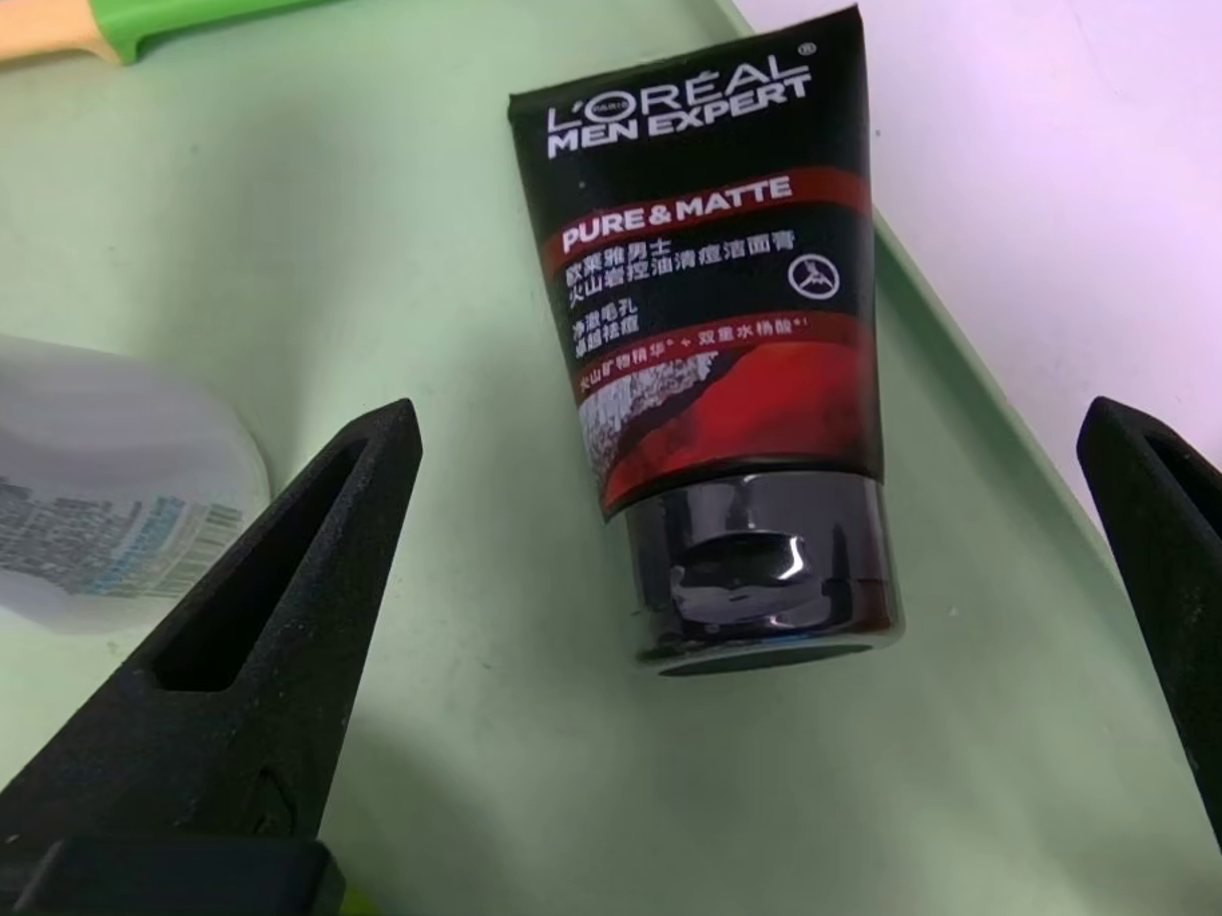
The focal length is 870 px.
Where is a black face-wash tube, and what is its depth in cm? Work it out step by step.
Location: (713, 285)
Endpoints: (573, 387), (875, 322)
Size in pixels = √((875 - 573)² + (387 - 322)²) = 309 px
Real size ≈ 5.4 cm
Depth = focal length × real size / size in pixels = 870 × 5.4 / 309 = 15.2 cm
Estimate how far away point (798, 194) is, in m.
0.15
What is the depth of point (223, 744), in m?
0.07
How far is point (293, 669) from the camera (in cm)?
7.8
